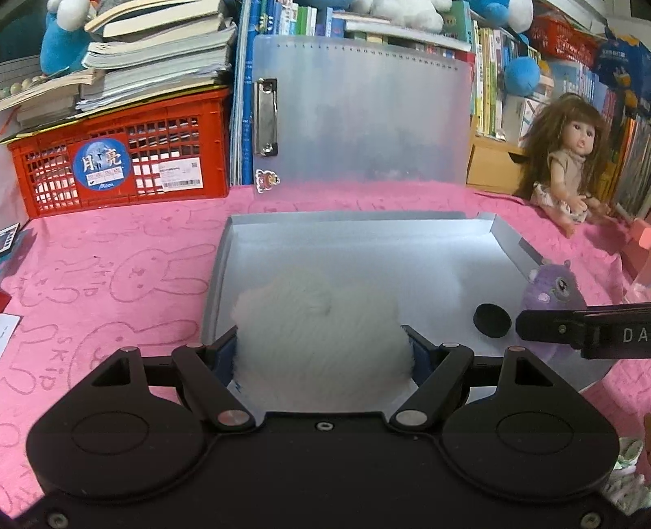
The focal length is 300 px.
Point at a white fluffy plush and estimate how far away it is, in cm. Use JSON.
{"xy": [317, 329], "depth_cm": 12.2}
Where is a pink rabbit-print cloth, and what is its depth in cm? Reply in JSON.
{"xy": [121, 264], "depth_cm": 25.5}
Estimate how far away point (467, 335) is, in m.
0.209
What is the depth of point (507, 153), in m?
0.443
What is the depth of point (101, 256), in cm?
26.3
